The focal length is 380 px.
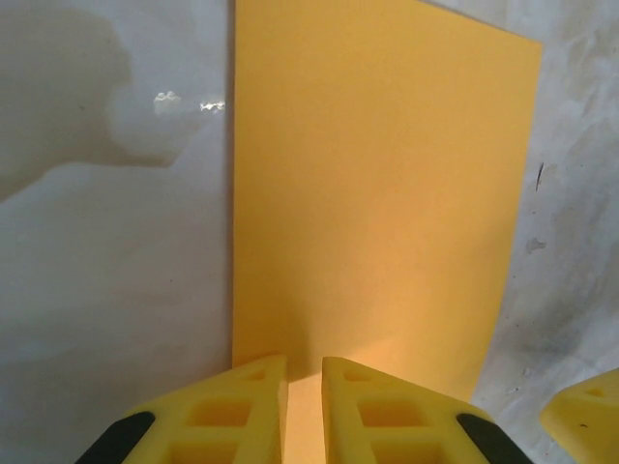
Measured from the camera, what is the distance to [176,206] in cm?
7.2

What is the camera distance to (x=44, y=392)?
0.071 metres

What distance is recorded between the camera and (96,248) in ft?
0.221

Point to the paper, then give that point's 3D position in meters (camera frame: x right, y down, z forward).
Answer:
(377, 193), at (0.019, -0.010, 0.096)

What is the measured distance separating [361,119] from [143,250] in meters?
0.055

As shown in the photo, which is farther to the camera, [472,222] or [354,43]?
[472,222]

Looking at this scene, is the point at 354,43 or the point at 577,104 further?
the point at 577,104

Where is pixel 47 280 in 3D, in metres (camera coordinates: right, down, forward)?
(-0.044, 0.008, 0.065)

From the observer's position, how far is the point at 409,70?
0.294 ft

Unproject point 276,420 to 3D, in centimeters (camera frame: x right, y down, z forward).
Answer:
(-0.5, 3.2, 6.5)

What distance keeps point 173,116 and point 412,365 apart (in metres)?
0.107

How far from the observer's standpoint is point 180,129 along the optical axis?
68 mm

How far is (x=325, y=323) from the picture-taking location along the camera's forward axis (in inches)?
3.99

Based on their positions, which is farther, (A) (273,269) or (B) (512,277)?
(B) (512,277)

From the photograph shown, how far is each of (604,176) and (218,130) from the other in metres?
0.164

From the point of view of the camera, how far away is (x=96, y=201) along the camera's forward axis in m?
0.065

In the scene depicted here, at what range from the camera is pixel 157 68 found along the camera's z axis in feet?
0.208
